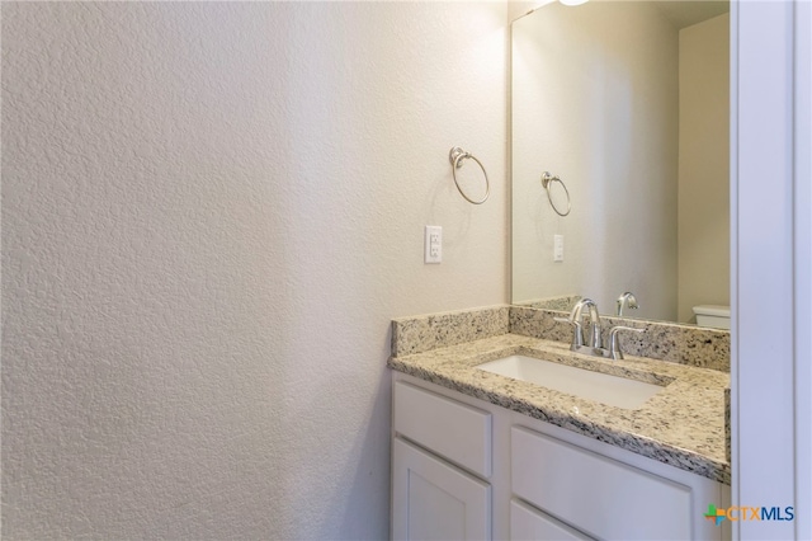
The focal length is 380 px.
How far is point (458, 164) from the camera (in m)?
1.239
